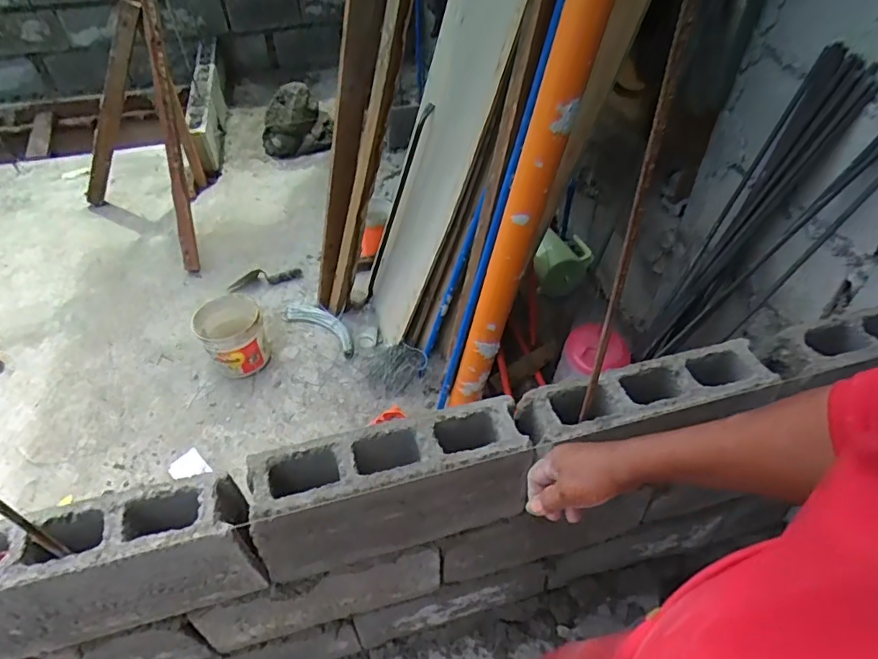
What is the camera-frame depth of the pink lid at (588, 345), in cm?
141.6
